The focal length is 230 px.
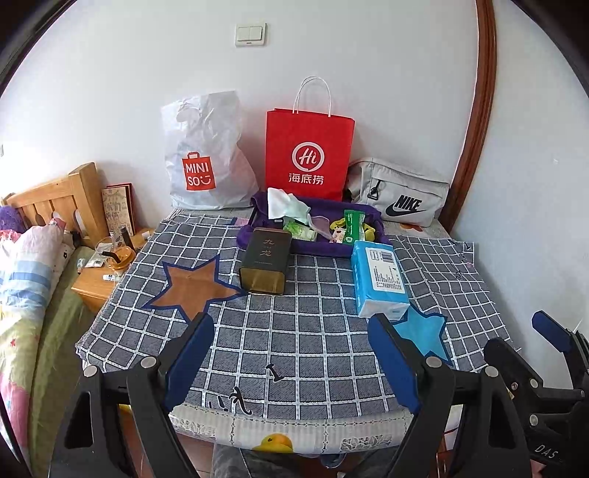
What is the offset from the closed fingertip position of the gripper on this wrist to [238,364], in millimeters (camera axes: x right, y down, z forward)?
(-77, 125, 169)

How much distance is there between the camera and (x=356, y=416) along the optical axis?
24.5cm

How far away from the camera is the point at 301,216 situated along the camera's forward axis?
524 mm

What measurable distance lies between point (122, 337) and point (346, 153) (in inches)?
25.72

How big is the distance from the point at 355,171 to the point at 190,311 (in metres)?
0.584

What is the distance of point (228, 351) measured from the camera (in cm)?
31.3

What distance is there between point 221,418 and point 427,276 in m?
0.506

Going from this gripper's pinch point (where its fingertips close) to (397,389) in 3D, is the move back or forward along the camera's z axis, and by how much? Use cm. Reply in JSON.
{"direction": "back", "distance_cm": 5.9}

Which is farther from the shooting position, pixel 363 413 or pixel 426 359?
pixel 363 413

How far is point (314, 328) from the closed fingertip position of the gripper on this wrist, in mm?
249

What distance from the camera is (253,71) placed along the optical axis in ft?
1.607

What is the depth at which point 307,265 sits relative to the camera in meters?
0.472

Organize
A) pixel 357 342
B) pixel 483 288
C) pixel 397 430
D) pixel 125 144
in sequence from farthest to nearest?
1. pixel 125 144
2. pixel 483 288
3. pixel 357 342
4. pixel 397 430

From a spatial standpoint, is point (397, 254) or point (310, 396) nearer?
point (310, 396)

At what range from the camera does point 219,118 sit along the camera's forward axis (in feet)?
1.404

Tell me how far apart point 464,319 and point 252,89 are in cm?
81.6

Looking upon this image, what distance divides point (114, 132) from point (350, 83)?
32.97 inches

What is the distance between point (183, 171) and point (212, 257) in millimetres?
250

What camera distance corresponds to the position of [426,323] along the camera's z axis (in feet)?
1.207

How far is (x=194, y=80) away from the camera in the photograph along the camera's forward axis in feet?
1.606

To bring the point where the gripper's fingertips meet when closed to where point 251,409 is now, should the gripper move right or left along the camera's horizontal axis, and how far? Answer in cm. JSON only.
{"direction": "left", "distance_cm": 5.2}

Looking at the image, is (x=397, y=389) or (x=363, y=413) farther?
(x=363, y=413)

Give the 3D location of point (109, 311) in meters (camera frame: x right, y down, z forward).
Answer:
(-0.339, 0.104, 0.314)

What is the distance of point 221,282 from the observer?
415 mm

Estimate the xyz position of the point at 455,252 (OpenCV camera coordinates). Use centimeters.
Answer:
(50.9, -1.0, 56.6)

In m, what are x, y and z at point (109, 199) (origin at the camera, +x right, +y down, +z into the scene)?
(-0.745, -0.229, 0.685)

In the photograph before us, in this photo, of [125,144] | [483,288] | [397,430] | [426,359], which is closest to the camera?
[426,359]
